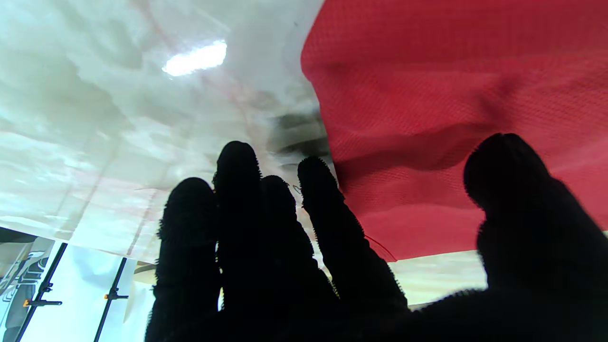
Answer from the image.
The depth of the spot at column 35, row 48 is 9.1 cm.
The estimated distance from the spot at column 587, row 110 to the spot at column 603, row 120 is 1.2 cm.
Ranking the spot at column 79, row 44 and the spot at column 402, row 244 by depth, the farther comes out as the spot at column 402, row 244.
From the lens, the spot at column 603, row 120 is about 10.4 cm away.
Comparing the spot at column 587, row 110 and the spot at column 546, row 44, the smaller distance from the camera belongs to the spot at column 546, row 44.
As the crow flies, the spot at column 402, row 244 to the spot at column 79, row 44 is 24.2 cm.
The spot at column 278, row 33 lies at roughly 8.3 cm from the camera.
